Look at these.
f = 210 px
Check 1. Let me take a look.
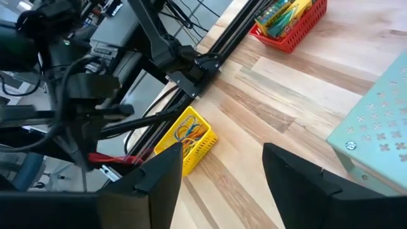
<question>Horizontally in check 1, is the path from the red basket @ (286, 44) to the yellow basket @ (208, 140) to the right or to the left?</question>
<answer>left</answer>
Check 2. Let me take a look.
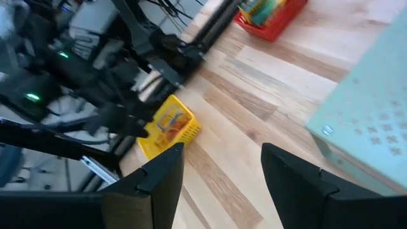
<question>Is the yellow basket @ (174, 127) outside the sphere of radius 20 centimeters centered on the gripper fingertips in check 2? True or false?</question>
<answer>true</answer>
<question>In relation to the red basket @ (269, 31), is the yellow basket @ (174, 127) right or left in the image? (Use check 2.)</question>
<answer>left</answer>
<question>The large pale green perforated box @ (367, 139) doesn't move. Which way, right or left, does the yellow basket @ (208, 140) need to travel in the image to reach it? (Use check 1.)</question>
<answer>right</answer>
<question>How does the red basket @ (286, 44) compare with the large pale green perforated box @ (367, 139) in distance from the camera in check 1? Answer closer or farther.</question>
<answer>farther</answer>
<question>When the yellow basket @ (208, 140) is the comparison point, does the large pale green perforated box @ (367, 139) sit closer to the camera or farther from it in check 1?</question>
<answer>closer</answer>
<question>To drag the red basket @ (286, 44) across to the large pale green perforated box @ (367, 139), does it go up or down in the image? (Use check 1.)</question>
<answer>down</answer>
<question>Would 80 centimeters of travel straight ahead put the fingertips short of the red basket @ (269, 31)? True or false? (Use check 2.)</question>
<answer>false</answer>
